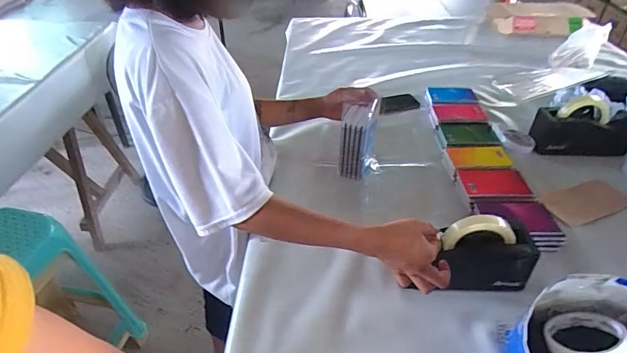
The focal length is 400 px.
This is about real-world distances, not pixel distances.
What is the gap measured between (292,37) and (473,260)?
1660 mm

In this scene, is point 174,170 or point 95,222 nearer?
point 174,170

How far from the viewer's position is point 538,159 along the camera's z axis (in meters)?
1.027

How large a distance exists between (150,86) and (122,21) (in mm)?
127

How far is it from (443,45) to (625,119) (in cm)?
92.9

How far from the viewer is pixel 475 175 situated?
89.5cm

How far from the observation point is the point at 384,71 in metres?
1.471

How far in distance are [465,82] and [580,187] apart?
0.618 metres

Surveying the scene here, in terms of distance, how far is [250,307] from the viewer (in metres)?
0.675

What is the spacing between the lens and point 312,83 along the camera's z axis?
1464 millimetres

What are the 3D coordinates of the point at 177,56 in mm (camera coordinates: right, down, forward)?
(-194, -172, 571)

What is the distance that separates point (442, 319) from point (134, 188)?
234.1 centimetres

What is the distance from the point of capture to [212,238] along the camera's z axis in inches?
31.58

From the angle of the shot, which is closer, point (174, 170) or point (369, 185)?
point (174, 170)

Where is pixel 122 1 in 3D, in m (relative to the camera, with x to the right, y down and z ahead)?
(-0.313, -0.287, 0.654)

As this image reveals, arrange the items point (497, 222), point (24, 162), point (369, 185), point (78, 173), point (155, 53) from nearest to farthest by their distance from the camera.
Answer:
point (155, 53)
point (497, 222)
point (369, 185)
point (24, 162)
point (78, 173)

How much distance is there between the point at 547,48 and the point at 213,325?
1709 millimetres

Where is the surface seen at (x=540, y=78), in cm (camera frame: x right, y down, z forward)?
(79.1, -34.1, 139.4)

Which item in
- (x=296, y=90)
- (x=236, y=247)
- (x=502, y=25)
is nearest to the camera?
(x=236, y=247)

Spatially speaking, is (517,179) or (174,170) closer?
(174,170)

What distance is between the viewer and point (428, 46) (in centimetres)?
172.1

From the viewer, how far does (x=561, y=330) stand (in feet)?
1.790

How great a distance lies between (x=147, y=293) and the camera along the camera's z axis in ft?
6.586
